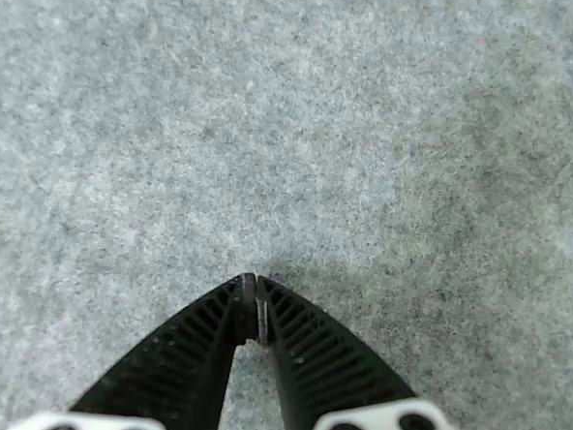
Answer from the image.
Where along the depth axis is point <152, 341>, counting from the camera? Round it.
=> 9 centimetres
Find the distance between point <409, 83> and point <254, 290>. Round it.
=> 8 centimetres
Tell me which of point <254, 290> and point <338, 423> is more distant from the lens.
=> point <254, 290>
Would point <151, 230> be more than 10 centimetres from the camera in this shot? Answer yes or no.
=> yes
